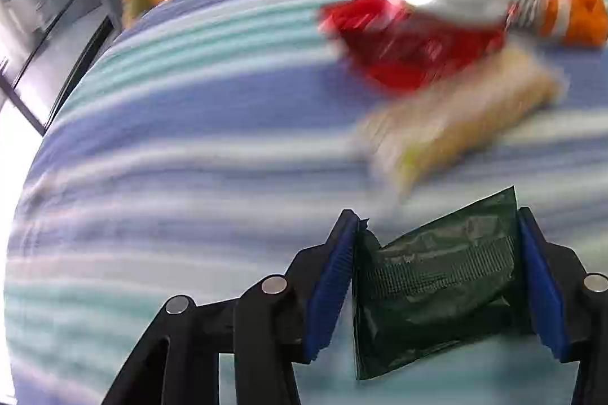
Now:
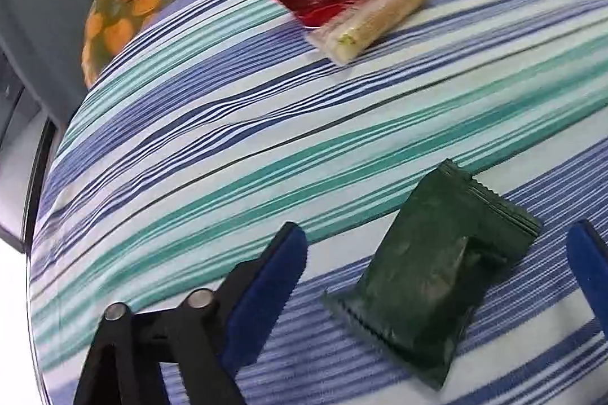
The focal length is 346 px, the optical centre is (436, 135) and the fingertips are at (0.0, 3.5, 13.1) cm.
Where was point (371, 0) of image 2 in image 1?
[469, 84]
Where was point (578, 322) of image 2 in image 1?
out of view
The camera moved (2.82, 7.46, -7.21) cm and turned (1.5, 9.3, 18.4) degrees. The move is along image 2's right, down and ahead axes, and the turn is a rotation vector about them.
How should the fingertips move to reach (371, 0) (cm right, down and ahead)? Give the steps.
In image 1: (469, 84)
Lens distortion: too large to triangulate
Depth by eye: about 22.1 cm
Right of the camera: about -4.4 cm
Down from the camera: about -9.2 cm
From the fingertips = (right, down, depth) - fingertips = (-4.4, -9.2, 22.1) - (0.0, 3.5, 13.1) = (-4.4, -12.7, 9.0) cm
Is that point where the fingertips would close? no
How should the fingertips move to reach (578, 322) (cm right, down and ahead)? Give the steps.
In image 1: out of view, so can't triangulate
Depth by eye: about 11.2 cm
Right of the camera: about 5.5 cm
Down from the camera: about 7.3 cm
From the fingertips = (right, down, depth) - fingertips = (5.5, 7.3, 11.2) - (0.0, 3.5, 13.1) = (5.5, 3.8, -1.9) cm
Is that point where the fingertips would close? no
